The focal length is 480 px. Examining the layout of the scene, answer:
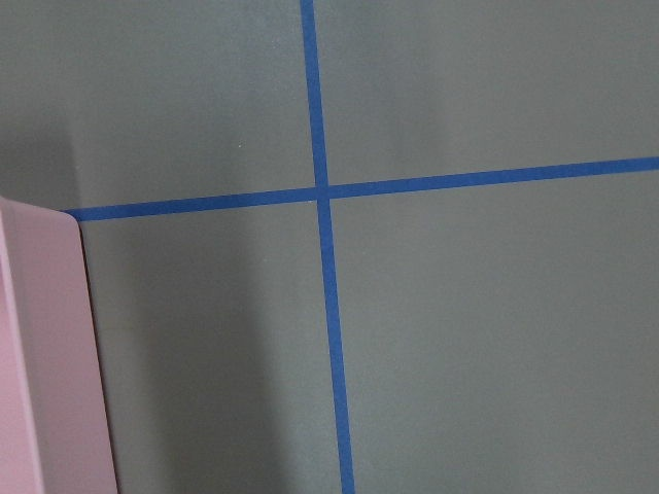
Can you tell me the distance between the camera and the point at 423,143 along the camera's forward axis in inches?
14.44

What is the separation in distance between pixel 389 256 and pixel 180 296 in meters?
0.165

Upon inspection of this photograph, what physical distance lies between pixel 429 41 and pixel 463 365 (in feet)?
0.828

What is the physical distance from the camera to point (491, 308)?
1.221 ft

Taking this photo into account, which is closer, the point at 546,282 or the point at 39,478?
the point at 39,478

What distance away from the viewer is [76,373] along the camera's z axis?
0.330m

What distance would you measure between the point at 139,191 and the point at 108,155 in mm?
36

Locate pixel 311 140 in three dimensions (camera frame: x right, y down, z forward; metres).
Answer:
(-0.015, -0.081, 0.366)

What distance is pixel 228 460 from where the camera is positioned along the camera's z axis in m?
0.375

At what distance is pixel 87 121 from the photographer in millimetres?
364

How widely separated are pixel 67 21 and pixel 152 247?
184 millimetres

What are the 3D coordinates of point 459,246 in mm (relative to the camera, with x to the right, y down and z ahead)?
(100, 1, 370)

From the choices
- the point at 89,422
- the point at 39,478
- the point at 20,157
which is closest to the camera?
the point at 39,478

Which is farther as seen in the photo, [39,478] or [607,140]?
[607,140]

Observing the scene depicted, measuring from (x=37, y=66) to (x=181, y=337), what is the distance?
0.235 meters

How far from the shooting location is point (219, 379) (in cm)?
37.2

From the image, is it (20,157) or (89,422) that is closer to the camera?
(89,422)

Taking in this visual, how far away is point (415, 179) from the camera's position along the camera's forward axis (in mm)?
368

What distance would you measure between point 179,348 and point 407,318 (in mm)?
179

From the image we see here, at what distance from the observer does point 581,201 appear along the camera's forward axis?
369 mm

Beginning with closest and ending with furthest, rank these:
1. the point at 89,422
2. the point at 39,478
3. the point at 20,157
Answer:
the point at 39,478 → the point at 89,422 → the point at 20,157

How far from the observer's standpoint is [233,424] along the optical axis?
374 millimetres

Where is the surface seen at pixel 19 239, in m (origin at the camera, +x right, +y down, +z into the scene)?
(-0.184, -0.004, 0.280)
